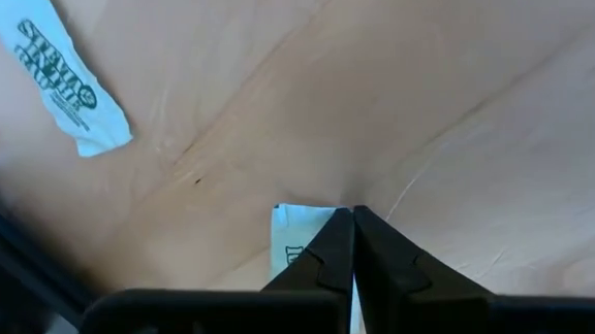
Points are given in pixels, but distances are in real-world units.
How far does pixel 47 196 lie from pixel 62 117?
0.06 metres

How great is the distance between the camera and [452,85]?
3.20 inches

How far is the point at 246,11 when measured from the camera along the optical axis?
9.0cm

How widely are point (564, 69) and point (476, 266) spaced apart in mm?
62

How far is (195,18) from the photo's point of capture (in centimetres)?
9.6

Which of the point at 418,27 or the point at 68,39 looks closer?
the point at 418,27

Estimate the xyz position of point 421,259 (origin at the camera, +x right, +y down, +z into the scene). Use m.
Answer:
(0.026, 0.019, 0.068)

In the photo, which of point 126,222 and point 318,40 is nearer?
point 318,40

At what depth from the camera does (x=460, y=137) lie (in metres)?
0.09

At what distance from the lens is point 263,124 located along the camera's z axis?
10.5cm

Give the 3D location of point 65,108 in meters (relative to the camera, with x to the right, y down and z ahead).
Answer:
(-0.088, -0.022, 0.128)

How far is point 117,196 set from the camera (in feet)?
0.48

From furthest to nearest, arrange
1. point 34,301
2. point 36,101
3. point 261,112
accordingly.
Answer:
point 34,301 → point 36,101 → point 261,112

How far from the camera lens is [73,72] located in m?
0.12

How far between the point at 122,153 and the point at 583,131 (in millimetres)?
148

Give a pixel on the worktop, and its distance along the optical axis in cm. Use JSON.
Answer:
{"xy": [442, 97], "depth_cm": 8.4}

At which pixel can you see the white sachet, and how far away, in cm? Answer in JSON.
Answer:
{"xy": [56, 62], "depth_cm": 11.9}

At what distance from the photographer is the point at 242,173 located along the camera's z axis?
11.7 centimetres

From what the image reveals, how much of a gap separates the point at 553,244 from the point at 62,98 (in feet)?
0.56
